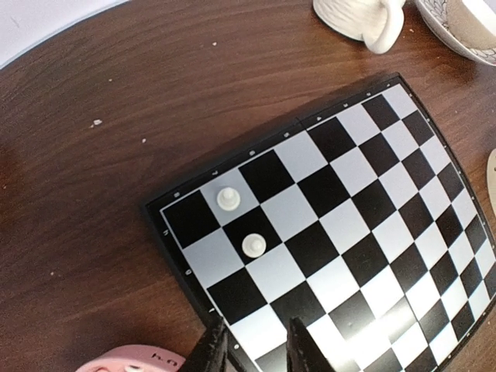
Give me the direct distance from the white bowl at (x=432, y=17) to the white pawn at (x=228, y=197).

~361 millimeters.

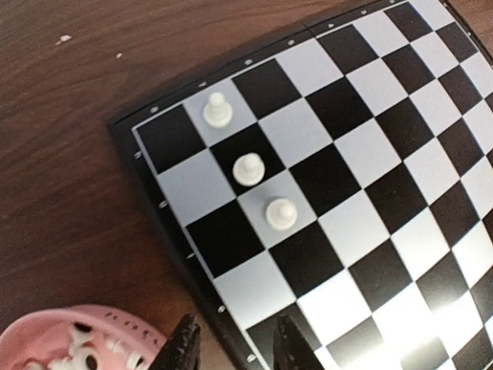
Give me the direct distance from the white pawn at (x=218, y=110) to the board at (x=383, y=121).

~99 millimeters.

